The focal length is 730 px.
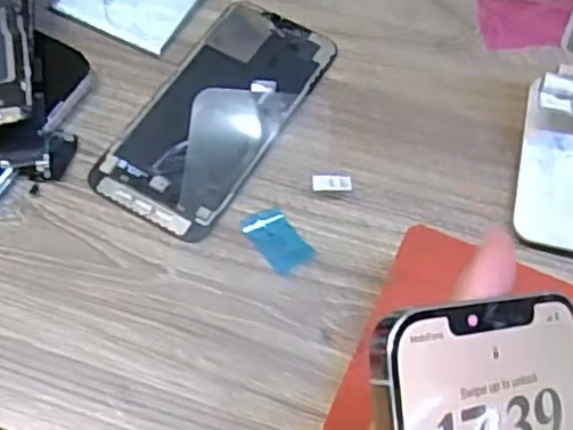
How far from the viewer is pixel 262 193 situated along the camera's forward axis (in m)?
0.389

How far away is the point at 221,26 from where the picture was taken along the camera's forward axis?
44.4 cm

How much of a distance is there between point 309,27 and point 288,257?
0.506 feet

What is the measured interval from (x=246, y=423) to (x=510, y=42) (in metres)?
0.279

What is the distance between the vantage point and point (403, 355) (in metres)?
0.174

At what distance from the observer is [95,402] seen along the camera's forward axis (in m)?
0.333

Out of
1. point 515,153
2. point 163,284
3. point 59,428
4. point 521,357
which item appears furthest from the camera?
point 515,153

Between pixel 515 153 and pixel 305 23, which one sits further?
pixel 305 23

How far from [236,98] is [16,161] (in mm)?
121

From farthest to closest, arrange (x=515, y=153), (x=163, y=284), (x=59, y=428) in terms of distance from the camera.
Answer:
(x=515, y=153) → (x=163, y=284) → (x=59, y=428)

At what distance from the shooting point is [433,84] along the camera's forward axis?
43.1cm

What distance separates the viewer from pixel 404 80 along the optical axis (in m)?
0.432

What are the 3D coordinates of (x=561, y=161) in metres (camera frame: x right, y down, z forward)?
(0.147, -0.028, 0.393)

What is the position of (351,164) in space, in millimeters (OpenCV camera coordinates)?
(35, -27, 400)

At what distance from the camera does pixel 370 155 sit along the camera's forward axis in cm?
40.3

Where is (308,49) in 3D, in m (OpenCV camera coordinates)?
(0.013, -0.098, 0.437)

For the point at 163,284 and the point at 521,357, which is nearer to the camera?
the point at 521,357

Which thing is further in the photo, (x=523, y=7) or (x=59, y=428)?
(x=523, y=7)

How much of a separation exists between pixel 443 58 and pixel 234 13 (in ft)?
0.425

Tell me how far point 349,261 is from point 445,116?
110 mm

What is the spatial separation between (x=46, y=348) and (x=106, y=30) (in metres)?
0.197

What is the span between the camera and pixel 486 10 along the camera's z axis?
458mm

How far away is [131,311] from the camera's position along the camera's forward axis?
0.358m
